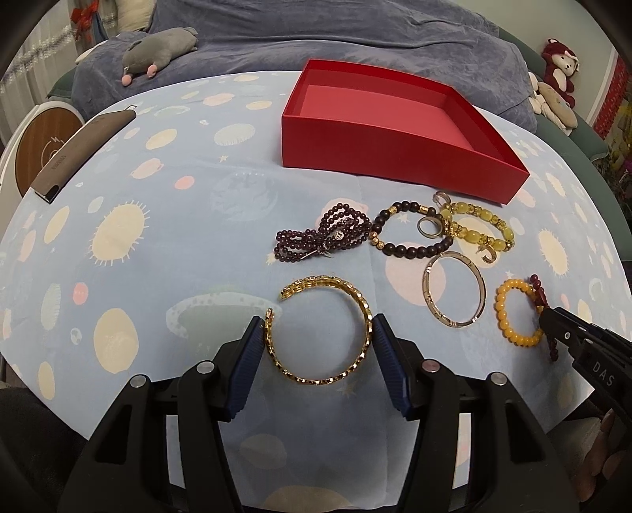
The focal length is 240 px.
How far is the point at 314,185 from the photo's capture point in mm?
191

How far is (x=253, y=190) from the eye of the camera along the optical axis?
186mm

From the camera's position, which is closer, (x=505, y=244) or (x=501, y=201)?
(x=505, y=244)

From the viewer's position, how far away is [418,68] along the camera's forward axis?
0.697 metres

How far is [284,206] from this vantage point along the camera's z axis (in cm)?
17.9

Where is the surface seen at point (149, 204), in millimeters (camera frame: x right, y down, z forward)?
(-149, -47, 176)

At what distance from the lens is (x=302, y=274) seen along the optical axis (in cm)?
15.2

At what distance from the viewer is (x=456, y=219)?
19.1cm

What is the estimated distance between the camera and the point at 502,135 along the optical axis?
1.071 ft

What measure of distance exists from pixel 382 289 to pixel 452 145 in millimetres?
131

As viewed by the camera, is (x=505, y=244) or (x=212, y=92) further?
(x=212, y=92)

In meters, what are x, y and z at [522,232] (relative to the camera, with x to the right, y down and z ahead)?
(0.223, -0.026, 0.193)

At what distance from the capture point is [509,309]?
0.479 ft

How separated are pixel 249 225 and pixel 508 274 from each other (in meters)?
0.220

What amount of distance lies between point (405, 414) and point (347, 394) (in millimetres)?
60

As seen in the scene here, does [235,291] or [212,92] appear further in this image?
[212,92]

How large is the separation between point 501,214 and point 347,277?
19.4cm
